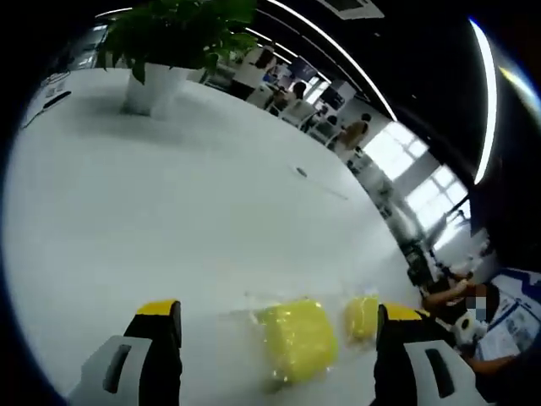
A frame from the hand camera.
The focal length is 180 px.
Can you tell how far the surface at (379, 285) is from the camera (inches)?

16.1 in

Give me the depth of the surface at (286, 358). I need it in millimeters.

129 mm

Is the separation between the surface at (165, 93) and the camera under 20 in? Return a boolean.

true

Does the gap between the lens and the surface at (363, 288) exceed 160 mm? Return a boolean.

true

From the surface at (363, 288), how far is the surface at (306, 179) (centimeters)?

33.7 cm

